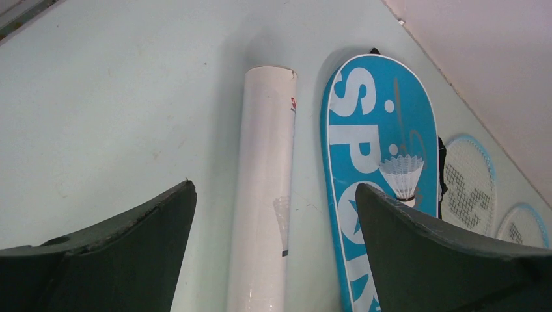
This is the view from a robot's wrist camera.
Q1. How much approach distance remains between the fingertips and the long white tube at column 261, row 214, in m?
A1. 0.059

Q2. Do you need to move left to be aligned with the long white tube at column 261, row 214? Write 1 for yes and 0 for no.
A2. 1

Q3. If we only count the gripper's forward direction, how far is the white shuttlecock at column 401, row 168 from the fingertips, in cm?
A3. 16.6

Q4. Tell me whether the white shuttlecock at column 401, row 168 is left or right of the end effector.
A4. right

